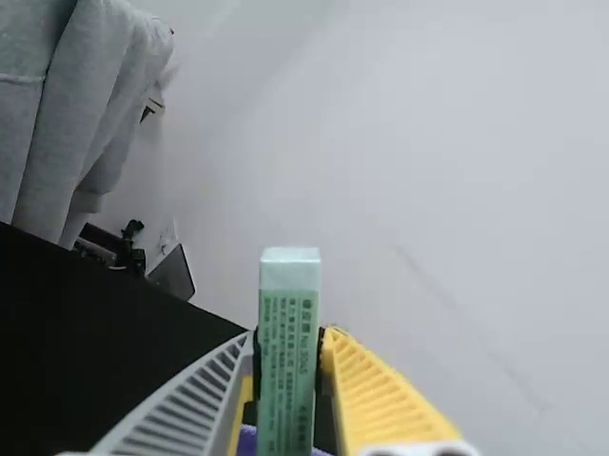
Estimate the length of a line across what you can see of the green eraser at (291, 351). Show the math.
Actual size ≈ 1.6 cm
Edges: (260, 351), (317, 352)
Apparent size = sqrt((317 - 260)^2 + (352 - 351)^2) = 57 px
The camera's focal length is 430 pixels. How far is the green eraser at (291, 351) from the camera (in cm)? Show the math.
Distance from the camera = focal length * actual size / apparent size = 430 * 1.6 / 57 = 12.1 cm
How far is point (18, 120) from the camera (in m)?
0.400
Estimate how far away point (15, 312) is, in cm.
36.7
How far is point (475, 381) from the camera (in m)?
0.670
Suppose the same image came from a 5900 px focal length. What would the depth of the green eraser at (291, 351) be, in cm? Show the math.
Distance from the camera = focal length * actual size / apparent size = 5900 * 1.6 / 57 = 165.6 cm
